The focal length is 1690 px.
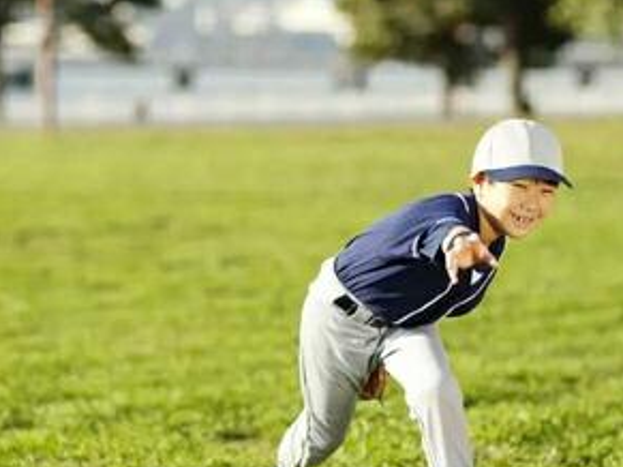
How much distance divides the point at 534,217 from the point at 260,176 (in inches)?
870

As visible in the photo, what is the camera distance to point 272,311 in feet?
40.8

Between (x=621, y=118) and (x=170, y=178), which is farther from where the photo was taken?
(x=621, y=118)

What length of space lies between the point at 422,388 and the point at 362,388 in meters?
0.53

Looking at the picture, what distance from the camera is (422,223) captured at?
5.55m

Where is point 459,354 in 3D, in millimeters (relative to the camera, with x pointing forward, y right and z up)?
(10520, 922, -755)

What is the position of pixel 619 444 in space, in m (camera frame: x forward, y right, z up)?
(7.86, 1.44, -0.99)

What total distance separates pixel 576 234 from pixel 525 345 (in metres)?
6.99

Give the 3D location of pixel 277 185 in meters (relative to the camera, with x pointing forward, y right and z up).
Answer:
(25.50, -0.51, 0.72)

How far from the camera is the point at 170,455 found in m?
7.70

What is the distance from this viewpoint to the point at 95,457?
25.2ft

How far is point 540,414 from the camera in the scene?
847 cm

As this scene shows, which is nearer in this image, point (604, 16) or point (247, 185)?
point (247, 185)

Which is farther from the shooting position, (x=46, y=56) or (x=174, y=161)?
(x=46, y=56)

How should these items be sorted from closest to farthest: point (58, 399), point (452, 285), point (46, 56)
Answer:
1. point (452, 285)
2. point (58, 399)
3. point (46, 56)

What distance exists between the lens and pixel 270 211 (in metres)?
21.1

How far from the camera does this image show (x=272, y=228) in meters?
18.9

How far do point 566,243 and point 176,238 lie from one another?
4.10 meters

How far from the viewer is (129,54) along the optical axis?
182ft

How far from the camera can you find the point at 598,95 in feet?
216

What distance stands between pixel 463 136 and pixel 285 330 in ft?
98.7

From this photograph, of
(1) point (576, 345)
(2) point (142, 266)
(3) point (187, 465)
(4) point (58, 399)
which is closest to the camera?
(3) point (187, 465)

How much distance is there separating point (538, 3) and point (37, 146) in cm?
2666
